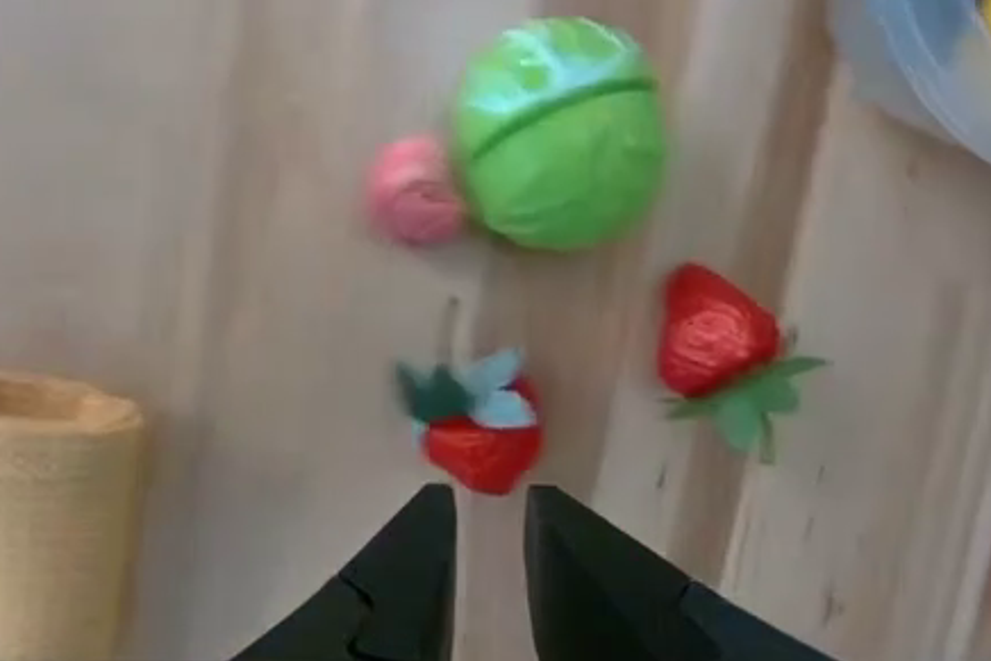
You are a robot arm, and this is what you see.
<question>Determine whether the small red toy strawberry at 730,364 must move left or right to become horizontally centred in the image.</question>
<answer>left</answer>
<question>Holding the gripper in place, would the green ball need a rightward shift to come in line with it?</question>
<answer>no</answer>
<question>To reach the green ball, which vertical direction in the picture must the small red toy strawberry at 730,364 travel?</question>
<answer>up</answer>
